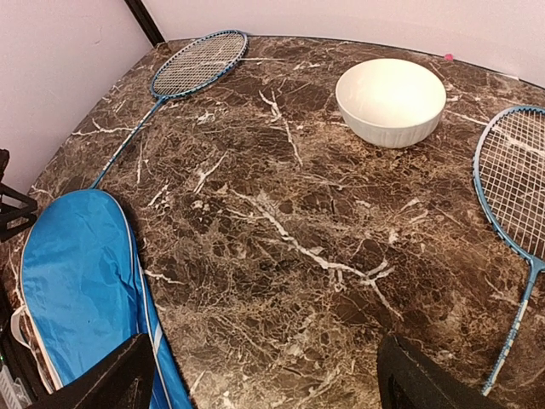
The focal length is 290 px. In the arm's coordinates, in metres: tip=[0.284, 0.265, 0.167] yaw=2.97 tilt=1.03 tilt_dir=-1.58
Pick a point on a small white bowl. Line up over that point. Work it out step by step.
Small white bowl: pixel (390, 98)
Going straight down, the gripper lands at: (316, 361)
Gap right in the image ≈ 0.117 m
Gap up in the image ≈ 0.259 m
Image right, in the arm's axes = (cos(yaw), sin(yaw)) = (cos(2.97), sin(2.97)) = (-0.985, 0.171)
Image up, in the arm's axes = (-sin(yaw), cos(yaw)) = (-0.171, -0.985)
Move = gap right * image right + gap up * image up = 0.117 * (-0.985, 0.171) + 0.259 * (-0.171, -0.985) = (-0.160, -0.235) m
Goal = tip + move = (0.284, 0.265) + (-0.160, -0.235) = (0.124, 0.030) m
Length of the move = sqrt((-0.160)^2 + (-0.235)^2) = 0.284 m
Lined up before the move (within 0.02 m)? 0.284 >= 0.02, so no
